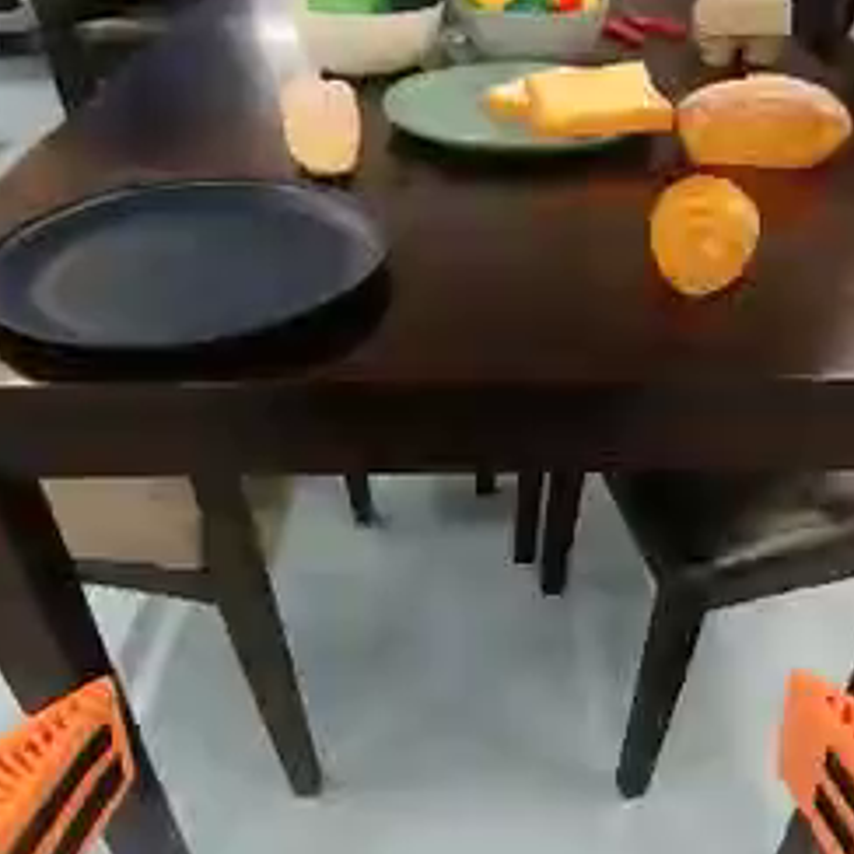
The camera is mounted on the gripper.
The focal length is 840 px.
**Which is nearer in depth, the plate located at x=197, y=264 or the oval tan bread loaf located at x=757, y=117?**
plate

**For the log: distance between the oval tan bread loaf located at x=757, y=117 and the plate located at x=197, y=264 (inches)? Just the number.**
17.6

